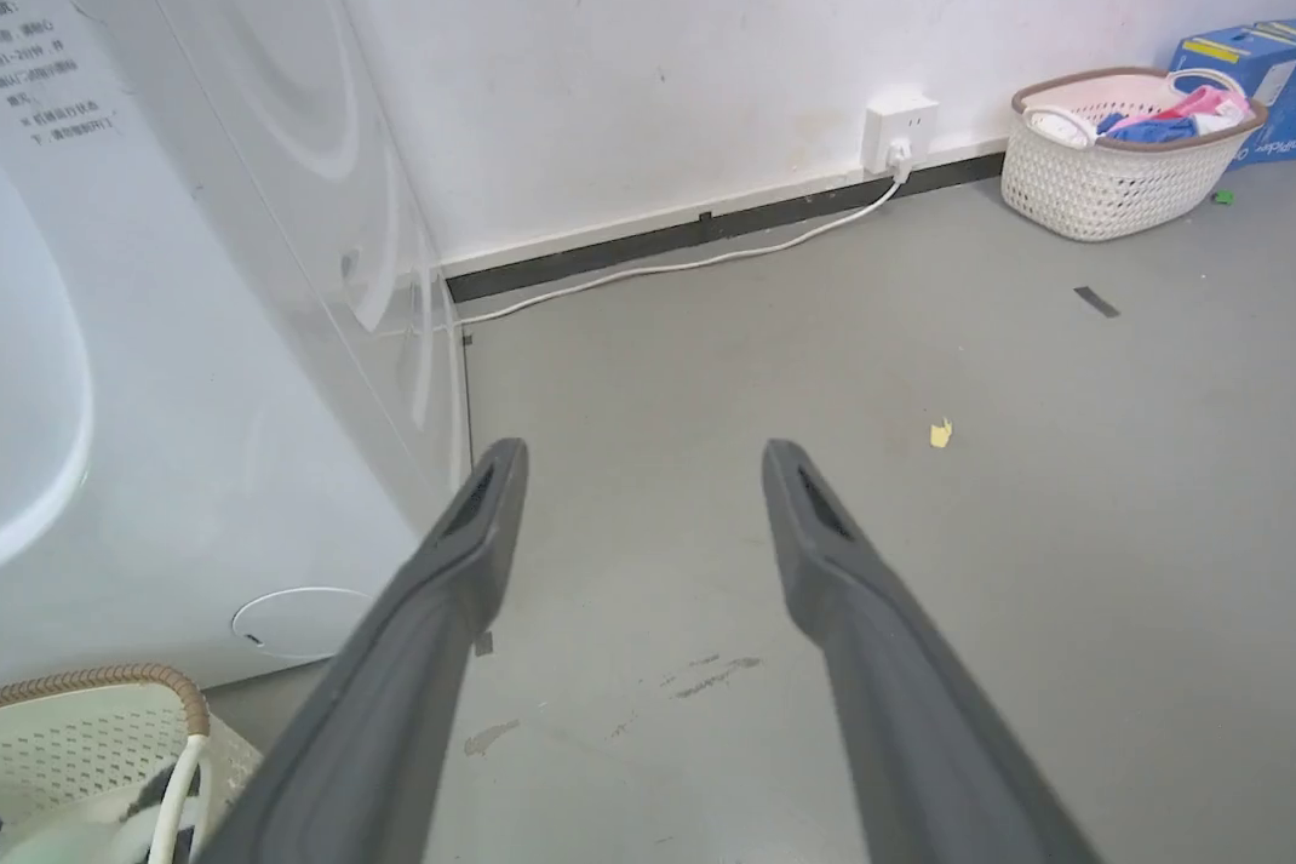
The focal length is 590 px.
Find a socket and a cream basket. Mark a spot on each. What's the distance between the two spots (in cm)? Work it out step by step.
Socket: at (902, 110), depth: about 81.6 cm
Cream basket: at (1101, 187), depth: about 73.7 cm
Offset across the image: about 26.0 cm
Depth offset = 81.6 - 73.7 = 7.9 cm
Distance = sqrt(offset across the image^2 + depth offset^2) = sqrt(26.0^2 + 7.9^2) = 27.2 cm
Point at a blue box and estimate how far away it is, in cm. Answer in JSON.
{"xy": [1268, 59], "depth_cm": 74.2}
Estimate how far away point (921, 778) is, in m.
0.059
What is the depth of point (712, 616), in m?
0.528
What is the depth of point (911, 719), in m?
0.065
